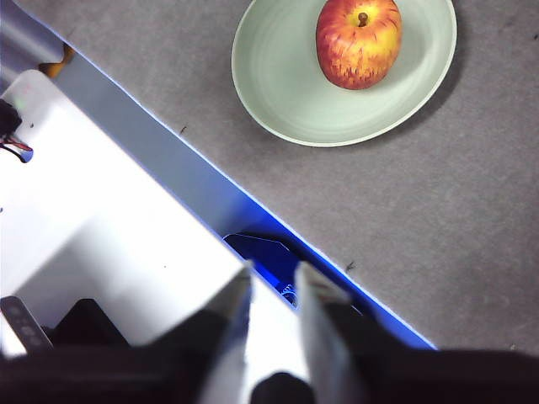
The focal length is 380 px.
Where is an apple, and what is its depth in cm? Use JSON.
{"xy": [358, 31], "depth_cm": 28.9}
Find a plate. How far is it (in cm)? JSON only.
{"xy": [283, 88], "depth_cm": 37.4}
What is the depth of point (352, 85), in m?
0.325
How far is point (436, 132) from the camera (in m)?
0.324
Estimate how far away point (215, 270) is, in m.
0.353
